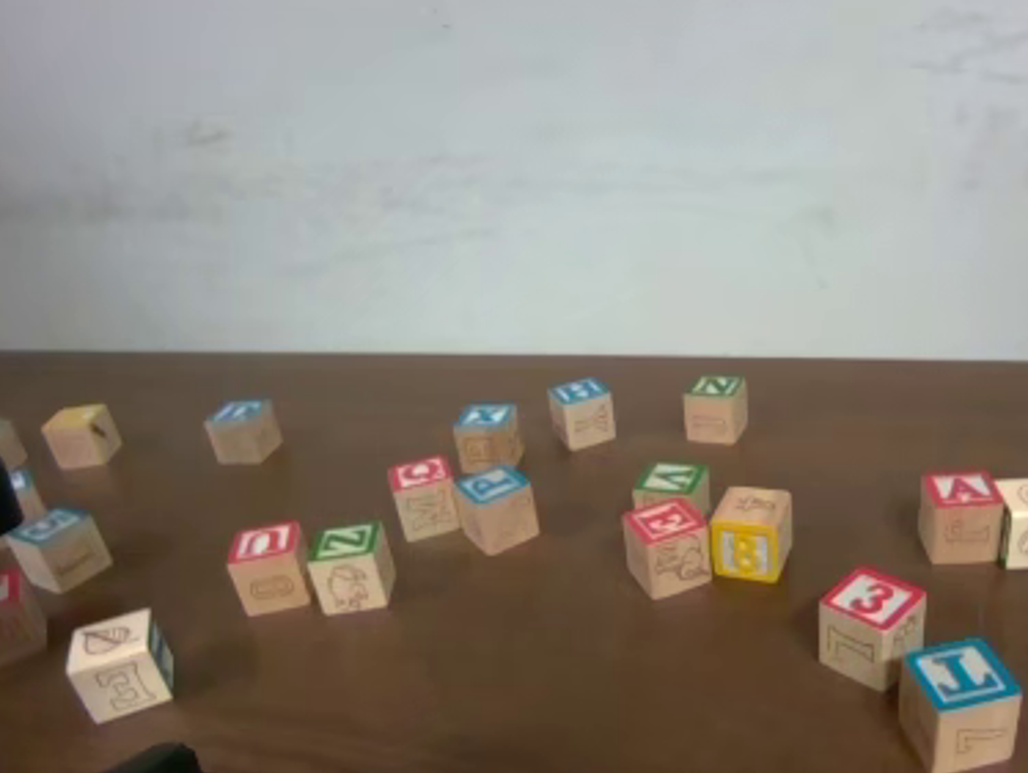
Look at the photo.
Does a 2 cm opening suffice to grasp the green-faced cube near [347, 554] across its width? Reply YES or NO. NO
